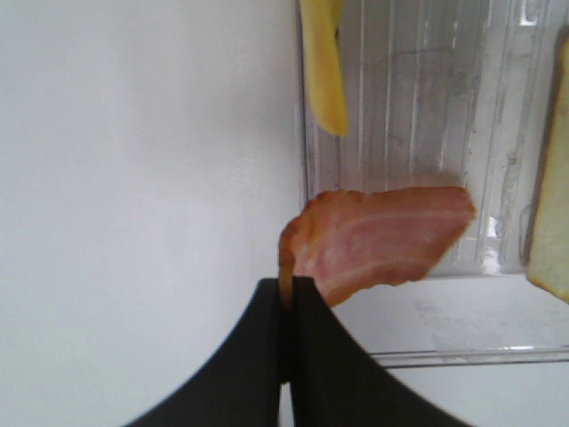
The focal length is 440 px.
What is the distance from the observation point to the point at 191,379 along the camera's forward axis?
7.3 centimetres

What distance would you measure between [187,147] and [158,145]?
1.2 centimetres

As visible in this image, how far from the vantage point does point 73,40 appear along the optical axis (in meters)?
0.173

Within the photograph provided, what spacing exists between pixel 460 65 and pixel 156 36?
12.0cm

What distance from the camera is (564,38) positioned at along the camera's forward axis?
0.171 m

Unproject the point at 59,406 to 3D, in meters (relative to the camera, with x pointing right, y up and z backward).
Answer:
(-0.127, -0.121, -0.251)

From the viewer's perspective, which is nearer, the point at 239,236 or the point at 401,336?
the point at 239,236

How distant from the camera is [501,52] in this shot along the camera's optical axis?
17.4 centimetres

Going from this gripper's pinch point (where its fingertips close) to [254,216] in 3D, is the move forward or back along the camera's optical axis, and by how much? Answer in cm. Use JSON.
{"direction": "forward", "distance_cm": 8.4}

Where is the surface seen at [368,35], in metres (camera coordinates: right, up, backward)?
(0.033, 0.062, -0.172)

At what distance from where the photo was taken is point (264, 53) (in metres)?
0.175

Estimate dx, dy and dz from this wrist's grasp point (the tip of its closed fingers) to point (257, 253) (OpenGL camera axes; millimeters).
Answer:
(-12, 3, -92)

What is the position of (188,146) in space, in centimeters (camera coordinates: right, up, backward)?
(-4.1, 2.1, -19.1)

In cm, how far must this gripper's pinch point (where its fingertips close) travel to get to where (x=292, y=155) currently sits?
8.7

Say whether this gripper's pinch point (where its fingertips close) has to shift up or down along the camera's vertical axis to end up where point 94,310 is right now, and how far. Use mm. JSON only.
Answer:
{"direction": "down", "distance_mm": 28}

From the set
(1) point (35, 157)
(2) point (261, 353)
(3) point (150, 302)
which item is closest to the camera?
(2) point (261, 353)

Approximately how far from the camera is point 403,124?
187mm

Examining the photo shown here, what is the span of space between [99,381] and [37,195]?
112 millimetres

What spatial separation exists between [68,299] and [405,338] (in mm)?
174

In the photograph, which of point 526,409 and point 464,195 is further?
point 526,409

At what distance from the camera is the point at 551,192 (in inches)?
7.27

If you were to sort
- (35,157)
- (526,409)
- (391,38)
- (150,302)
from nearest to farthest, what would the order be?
(391,38)
(35,157)
(150,302)
(526,409)

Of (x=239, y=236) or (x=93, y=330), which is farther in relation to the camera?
(x=93, y=330)

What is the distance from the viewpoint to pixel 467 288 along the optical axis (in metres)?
0.219

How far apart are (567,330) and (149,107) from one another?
0.749 feet

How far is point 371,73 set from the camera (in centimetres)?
17.8

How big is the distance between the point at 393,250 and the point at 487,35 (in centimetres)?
9.3
